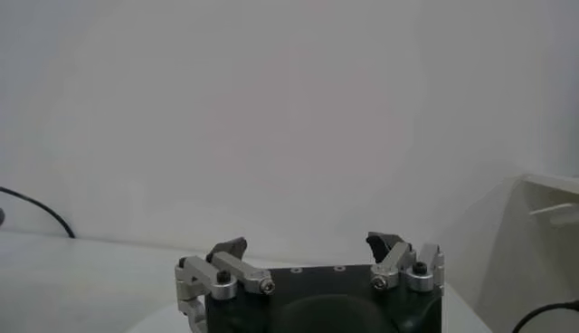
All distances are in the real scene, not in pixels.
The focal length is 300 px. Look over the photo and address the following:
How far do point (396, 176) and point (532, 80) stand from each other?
0.281 metres

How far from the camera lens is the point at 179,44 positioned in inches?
20.68

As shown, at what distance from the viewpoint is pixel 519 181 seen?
54.5 centimetres

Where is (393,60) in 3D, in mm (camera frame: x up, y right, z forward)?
(194, 176, 513)

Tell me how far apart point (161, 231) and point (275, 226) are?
0.738 ft

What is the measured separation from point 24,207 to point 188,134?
0.358 meters

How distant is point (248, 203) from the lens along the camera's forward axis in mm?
569

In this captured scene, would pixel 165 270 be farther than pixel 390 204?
No

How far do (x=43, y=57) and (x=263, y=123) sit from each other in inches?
16.41

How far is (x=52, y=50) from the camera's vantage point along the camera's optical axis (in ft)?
1.749

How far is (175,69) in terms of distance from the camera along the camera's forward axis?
53.2 centimetres

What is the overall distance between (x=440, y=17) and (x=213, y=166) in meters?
0.473

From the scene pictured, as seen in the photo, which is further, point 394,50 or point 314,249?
point 314,249

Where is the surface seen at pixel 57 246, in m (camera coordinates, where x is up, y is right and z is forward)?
(-0.135, -0.427, 0.537)

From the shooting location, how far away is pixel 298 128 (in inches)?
21.32

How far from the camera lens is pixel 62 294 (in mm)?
404

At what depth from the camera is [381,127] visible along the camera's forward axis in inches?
21.10

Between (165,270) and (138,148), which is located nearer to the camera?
(165,270)

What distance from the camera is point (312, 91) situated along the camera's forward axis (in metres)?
0.529

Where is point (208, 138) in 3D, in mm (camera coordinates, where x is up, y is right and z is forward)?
(62, -155, 552)

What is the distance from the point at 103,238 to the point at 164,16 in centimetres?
43.6
